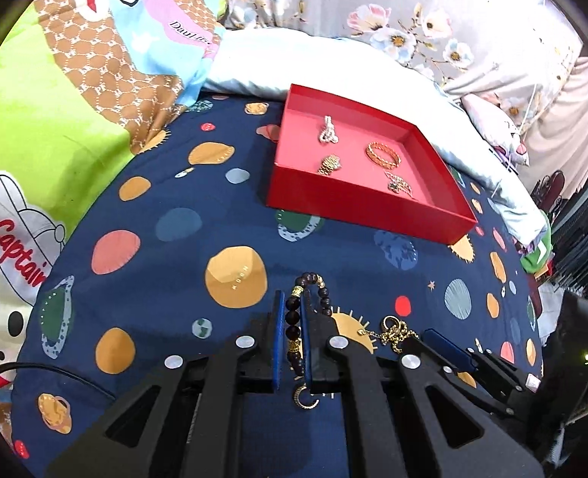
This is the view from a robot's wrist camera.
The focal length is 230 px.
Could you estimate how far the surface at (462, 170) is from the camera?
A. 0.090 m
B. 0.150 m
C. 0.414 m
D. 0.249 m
C
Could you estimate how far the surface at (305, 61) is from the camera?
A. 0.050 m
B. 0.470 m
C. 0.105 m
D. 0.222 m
B
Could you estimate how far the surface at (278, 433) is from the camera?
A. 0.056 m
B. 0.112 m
B
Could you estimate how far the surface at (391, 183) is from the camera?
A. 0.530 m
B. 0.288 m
B
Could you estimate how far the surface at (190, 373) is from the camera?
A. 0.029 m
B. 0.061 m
B
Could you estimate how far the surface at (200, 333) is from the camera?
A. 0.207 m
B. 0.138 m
B
